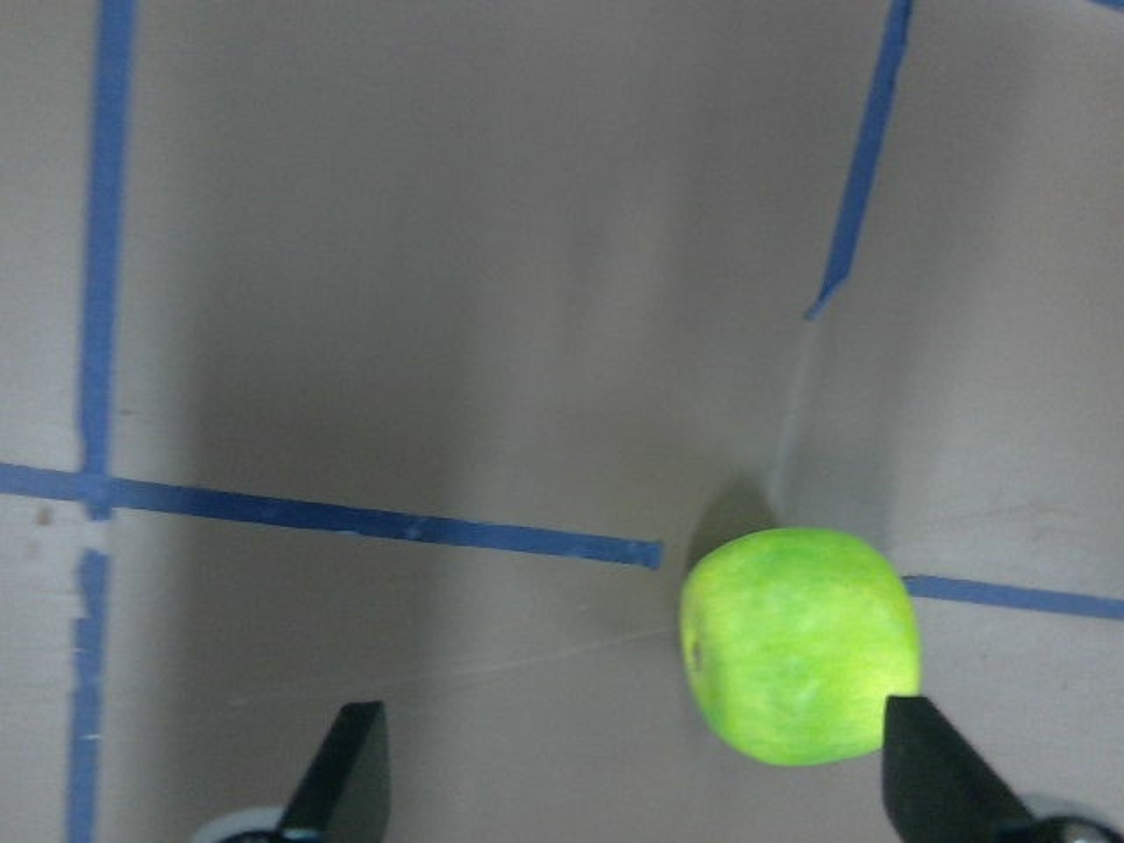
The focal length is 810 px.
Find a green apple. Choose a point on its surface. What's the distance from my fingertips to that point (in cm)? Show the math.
Where the fingertips would meet: pixel (629, 716), depth ≈ 16.0 cm
Green apple: pixel (798, 627), depth ≈ 24.3 cm
Ahead = object depth − fingertip depth = 24.3 − 16.0 = 8.3 cm
Right of the fingertips ≈ 5.6 cm
Down from the fingertips ≈ 0.3 cm
Distance = √(ahead² + right² + down²) = √(8.3² + 5.6² + 0.3²) = 10.0 cm
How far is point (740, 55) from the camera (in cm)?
26.3
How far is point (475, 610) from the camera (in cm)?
28.8
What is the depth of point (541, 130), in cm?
25.6
